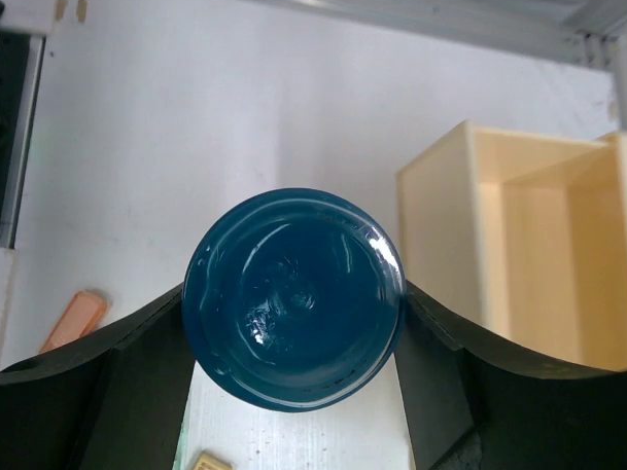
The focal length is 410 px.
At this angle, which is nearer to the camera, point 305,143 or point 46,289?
point 46,289

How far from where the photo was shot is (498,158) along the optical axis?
23.2 cm

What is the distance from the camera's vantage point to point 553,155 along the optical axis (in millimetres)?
230

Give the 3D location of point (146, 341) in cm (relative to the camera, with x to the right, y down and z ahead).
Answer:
(-3.9, 2.5, 9.4)

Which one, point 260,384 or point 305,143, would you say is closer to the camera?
point 260,384

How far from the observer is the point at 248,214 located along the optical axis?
0.110 m

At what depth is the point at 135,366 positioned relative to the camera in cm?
8.8

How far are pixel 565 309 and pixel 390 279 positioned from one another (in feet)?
0.578

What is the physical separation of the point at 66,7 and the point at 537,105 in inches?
21.54

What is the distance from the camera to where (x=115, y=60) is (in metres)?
0.392

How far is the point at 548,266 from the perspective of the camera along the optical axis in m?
0.251

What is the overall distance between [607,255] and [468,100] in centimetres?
33.1

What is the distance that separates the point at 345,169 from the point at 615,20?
1.731ft

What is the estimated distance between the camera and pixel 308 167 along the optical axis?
1.390 ft

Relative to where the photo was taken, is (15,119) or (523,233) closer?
(523,233)

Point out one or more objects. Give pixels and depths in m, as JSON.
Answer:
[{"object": "open drawer", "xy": [541, 256], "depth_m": 0.256}]

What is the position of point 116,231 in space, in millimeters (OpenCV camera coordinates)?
(-178, -3, 365)

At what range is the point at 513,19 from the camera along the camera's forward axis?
55.5cm
